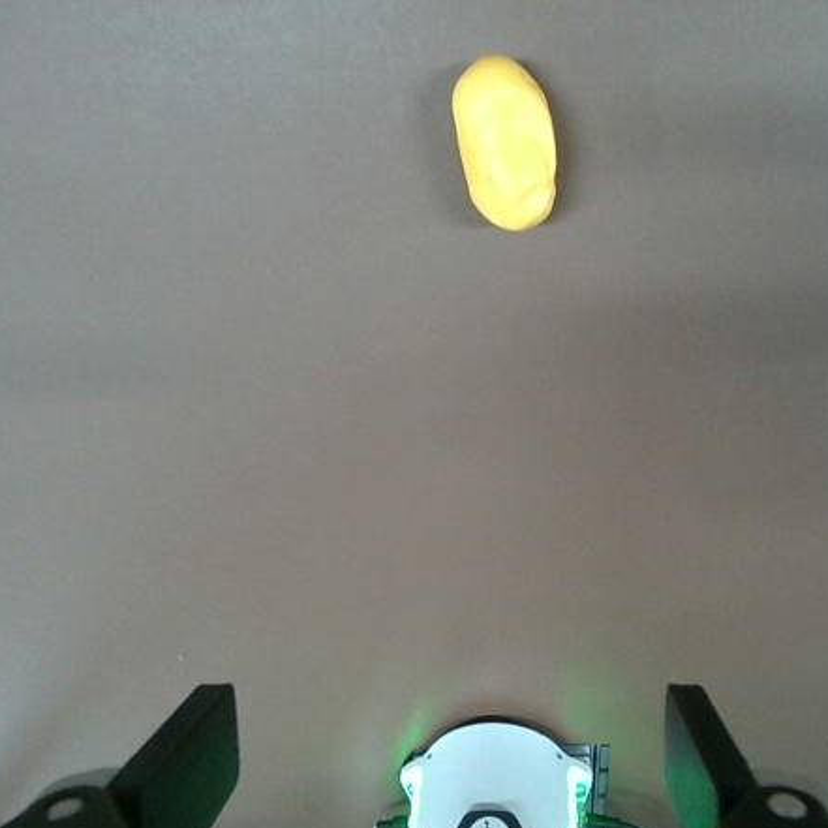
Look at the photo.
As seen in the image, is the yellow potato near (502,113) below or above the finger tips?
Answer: Above
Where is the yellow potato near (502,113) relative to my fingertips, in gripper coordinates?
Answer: Right: 0.5 in; up: 8.9 in; forward: 9.7 in
